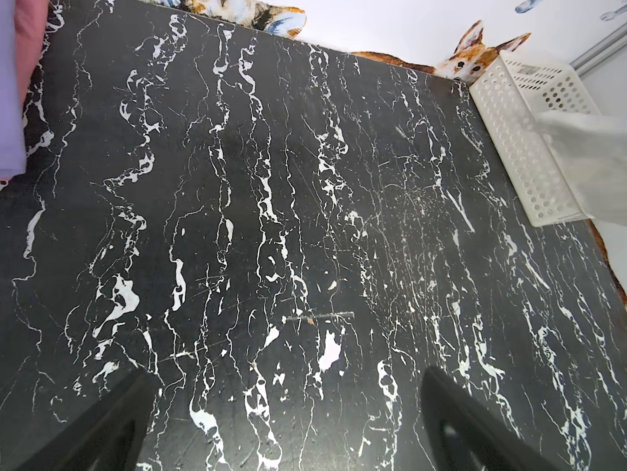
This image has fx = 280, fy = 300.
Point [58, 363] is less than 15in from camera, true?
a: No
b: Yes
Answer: b
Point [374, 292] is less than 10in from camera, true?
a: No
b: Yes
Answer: a
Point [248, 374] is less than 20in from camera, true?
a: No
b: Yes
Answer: b
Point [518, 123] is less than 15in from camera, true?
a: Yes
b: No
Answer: b
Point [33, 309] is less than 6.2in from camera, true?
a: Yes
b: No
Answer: b
